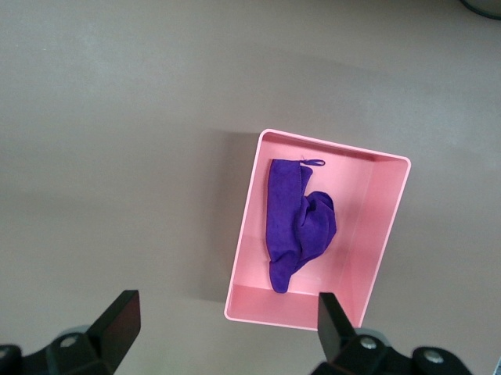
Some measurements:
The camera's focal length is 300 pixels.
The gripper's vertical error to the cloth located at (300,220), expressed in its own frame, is 4.0 centimeters down.
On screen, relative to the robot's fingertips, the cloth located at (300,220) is higher.
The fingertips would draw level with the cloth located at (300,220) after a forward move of 37.0 centimeters.
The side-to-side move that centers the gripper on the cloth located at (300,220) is 9.9 centimeters right.
